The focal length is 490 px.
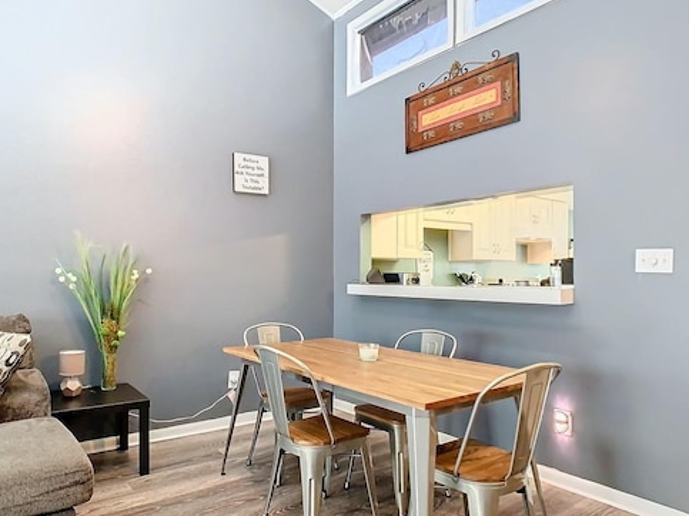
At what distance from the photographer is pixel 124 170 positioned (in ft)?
11.2

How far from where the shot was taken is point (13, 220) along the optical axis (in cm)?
301

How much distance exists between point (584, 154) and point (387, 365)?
4.96 feet

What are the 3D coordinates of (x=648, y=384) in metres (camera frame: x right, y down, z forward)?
(1.44, 0.60, 2.38)

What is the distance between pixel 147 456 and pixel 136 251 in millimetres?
1386

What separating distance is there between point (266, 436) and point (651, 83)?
3.12m

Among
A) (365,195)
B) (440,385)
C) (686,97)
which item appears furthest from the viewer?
(365,195)

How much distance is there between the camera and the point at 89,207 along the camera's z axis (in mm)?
3263

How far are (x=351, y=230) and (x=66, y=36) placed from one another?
8.03ft

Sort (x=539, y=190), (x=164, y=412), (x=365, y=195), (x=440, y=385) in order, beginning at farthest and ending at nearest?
(x=365, y=195) → (x=164, y=412) → (x=539, y=190) → (x=440, y=385)

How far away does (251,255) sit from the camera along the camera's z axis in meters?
3.96

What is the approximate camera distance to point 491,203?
14.5ft

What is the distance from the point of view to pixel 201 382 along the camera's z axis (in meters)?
3.66

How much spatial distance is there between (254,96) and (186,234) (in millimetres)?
1269

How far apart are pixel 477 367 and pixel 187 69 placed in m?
2.95

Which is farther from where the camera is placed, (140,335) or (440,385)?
(140,335)

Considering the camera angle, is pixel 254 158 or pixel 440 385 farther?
pixel 254 158

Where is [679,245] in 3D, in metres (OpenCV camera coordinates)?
(1.51, -0.05, 2.30)

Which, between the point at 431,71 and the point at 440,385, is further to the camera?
the point at 431,71

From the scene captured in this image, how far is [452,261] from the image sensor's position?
16.3 feet

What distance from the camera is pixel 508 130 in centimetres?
302

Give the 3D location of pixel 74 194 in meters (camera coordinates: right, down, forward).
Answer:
(-1.77, -0.41, 3.21)

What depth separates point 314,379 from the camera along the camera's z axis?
2.09 meters
